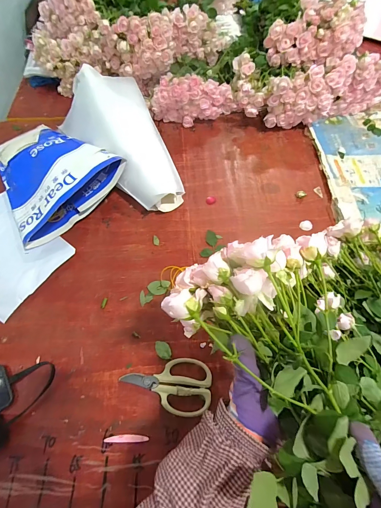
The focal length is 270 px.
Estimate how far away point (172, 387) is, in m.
0.476
